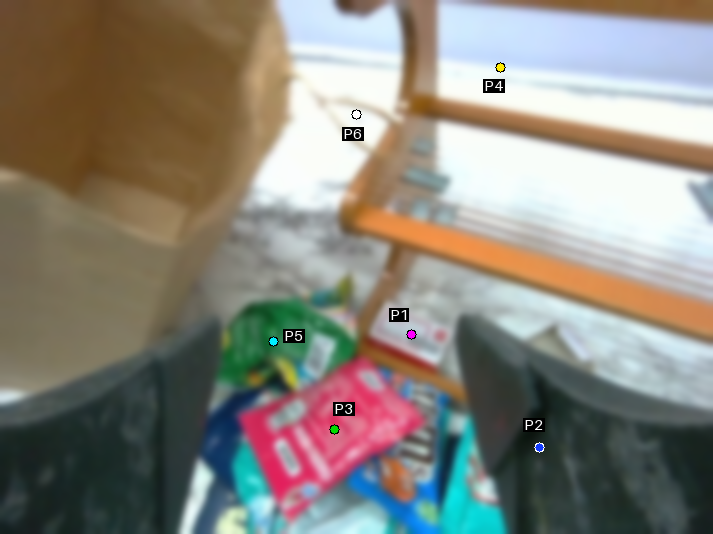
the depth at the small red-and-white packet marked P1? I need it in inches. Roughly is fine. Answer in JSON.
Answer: {"value_in": 15}
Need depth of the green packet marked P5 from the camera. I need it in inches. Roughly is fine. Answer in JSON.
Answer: {"value_in": 13}
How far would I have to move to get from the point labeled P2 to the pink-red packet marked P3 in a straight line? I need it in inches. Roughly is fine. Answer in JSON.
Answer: {"value_in": 9}
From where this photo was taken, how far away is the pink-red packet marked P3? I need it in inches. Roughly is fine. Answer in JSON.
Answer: {"value_in": 11}
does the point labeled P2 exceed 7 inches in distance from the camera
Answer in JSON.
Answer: {"value": false}
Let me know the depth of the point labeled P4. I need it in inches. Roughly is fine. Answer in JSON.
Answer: {"value_in": 25}
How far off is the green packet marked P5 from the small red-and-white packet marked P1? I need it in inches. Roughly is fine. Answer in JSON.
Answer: {"value_in": 5}
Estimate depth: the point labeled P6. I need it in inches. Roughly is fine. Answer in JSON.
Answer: {"value_in": 24}
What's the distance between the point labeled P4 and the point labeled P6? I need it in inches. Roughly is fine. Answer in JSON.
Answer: {"value_in": 9}
